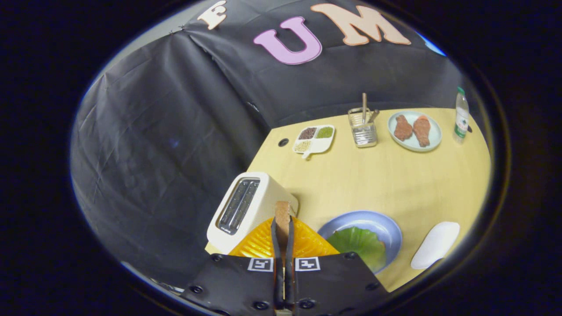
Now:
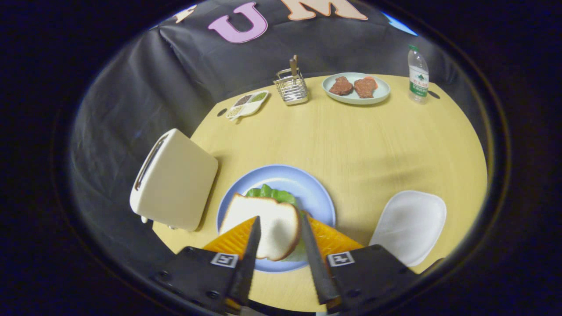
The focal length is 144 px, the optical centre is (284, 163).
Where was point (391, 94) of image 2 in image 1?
[441, 137]
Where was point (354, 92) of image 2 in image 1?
[414, 136]
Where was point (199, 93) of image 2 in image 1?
[252, 115]
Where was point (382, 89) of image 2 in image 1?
[435, 133]
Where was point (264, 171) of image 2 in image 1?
[352, 215]
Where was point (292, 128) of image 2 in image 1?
[368, 173]
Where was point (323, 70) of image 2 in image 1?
[376, 99]
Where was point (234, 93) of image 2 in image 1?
[289, 119]
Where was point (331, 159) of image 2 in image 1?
[400, 205]
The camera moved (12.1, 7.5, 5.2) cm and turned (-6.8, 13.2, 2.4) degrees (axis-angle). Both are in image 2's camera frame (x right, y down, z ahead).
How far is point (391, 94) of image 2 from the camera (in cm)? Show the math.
Match in image 1: (441, 137)
Lens distortion: too large to triangulate
Depth ≈ 27.7 cm
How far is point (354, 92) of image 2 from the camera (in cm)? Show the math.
Match in image 1: (414, 136)
Lens distortion: too large to triangulate
Depth ≈ 32.5 cm
